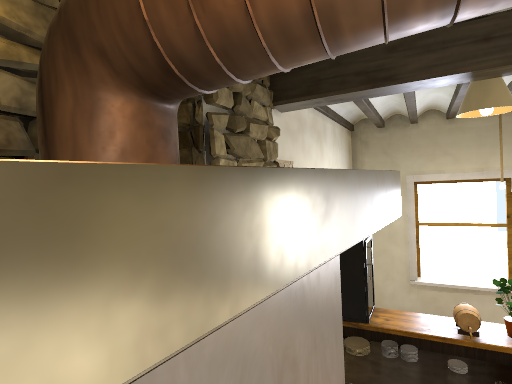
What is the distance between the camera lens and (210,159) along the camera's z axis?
151.7 cm

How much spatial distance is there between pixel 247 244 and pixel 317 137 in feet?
9.566

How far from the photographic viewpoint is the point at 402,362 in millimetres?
2601

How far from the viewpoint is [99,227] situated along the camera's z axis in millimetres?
182

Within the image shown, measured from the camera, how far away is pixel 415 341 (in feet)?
9.187

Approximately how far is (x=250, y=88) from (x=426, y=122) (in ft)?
10.551

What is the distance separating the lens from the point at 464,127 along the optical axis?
3.927m

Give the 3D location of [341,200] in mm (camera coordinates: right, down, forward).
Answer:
(140, 14, 518)

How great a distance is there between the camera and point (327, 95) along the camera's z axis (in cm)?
192.0

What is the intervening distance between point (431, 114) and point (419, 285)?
7.441ft

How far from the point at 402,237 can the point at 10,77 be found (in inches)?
174.69

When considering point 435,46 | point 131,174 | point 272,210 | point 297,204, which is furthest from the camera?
point 435,46

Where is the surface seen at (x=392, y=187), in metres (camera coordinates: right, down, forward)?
(0.369, -0.012, 0.853)

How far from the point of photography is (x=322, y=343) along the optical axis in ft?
2.991

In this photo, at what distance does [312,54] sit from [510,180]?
441.9 cm

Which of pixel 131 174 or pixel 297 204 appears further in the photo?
pixel 297 204

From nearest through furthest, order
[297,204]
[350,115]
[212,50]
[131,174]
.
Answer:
1. [131,174]
2. [297,204]
3. [212,50]
4. [350,115]

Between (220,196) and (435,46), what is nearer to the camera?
(220,196)

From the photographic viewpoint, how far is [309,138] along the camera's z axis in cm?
286.9

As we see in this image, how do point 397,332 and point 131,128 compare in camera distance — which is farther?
point 397,332

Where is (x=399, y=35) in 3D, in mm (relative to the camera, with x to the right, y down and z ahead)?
(261, -285, 575)

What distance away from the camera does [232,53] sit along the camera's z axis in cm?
61.9

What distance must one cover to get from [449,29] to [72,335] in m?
2.017
